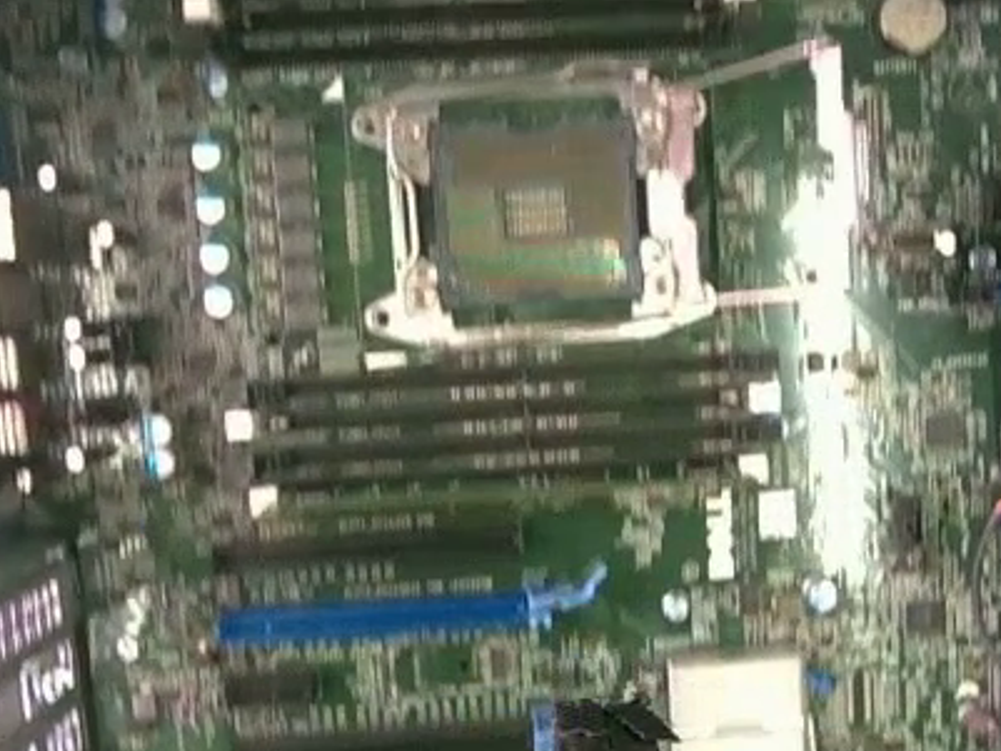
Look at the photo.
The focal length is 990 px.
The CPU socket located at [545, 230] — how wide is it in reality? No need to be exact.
Approximately 3 in
